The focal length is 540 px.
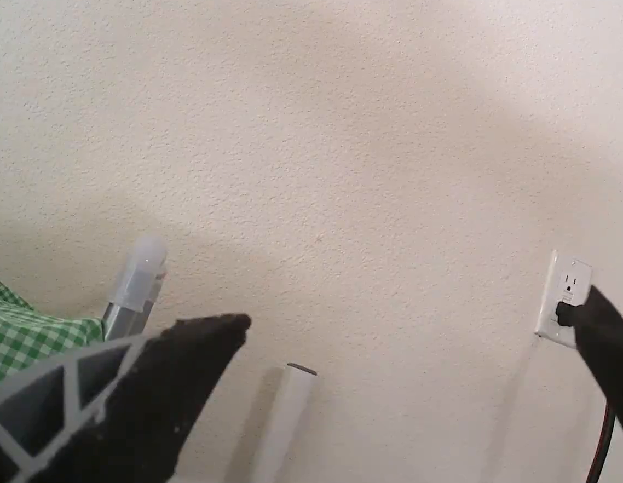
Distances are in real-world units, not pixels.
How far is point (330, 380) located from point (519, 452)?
9.94 inches

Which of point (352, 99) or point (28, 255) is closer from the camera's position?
point (28, 255)

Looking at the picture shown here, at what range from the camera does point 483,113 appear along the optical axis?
0.659m

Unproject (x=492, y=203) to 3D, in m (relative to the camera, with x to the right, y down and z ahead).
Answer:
(0.224, -0.045, 0.645)

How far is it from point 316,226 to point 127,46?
275mm

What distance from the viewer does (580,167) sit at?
0.689 metres

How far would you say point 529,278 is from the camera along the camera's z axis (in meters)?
0.645

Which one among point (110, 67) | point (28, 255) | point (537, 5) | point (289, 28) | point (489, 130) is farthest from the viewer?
point (537, 5)

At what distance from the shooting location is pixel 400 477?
574 mm

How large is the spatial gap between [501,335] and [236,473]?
1.090ft

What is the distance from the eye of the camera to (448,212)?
0.629 meters

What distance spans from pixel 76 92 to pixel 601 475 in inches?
30.02

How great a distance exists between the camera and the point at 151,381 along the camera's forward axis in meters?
0.087

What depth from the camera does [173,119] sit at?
0.564 meters

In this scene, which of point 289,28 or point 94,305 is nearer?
point 94,305

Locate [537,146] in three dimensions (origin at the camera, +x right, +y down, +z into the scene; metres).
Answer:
(0.300, -0.126, 0.674)

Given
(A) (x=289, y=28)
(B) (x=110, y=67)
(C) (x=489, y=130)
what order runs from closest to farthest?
(B) (x=110, y=67)
(A) (x=289, y=28)
(C) (x=489, y=130)

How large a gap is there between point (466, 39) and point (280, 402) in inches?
19.91

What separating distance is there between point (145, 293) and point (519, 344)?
512 mm

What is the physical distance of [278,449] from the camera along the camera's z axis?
523 millimetres

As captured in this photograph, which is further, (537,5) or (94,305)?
(537,5)

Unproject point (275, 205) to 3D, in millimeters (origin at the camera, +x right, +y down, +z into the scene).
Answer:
(-41, -38, 579)

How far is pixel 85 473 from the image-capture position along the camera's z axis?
7.3cm
